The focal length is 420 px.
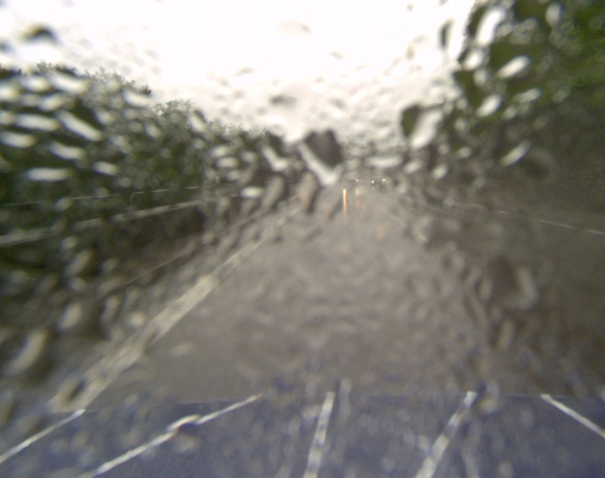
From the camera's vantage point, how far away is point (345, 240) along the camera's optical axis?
10.6 metres

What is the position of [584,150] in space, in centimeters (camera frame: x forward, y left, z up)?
(1271, -917, 287)

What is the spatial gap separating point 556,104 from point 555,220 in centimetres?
567

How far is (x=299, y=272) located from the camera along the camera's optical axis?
7357mm

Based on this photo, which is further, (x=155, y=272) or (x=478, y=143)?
(x=478, y=143)

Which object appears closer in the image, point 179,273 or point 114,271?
point 114,271

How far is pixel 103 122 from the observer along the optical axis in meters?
28.0

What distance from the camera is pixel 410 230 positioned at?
12066mm

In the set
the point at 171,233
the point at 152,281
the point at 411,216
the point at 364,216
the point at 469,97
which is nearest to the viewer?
the point at 152,281

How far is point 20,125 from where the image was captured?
71.7ft

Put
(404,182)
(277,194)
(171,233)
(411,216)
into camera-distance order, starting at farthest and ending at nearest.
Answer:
(404,182) > (277,194) > (411,216) > (171,233)

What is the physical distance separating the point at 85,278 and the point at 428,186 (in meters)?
33.0

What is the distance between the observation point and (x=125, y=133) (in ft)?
102

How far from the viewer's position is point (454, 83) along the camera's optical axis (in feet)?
219

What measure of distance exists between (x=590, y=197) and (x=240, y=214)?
11.3 m

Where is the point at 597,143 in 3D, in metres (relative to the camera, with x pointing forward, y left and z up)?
(11.99, -9.11, 2.91)

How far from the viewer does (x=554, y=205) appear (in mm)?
13759

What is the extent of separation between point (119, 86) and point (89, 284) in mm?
30969

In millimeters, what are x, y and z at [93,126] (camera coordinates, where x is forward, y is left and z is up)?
(26650, 13101, 7156)

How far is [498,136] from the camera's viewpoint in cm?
2072

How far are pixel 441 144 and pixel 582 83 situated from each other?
68.6ft

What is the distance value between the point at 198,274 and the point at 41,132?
71.4 ft

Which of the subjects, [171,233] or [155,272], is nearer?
[155,272]
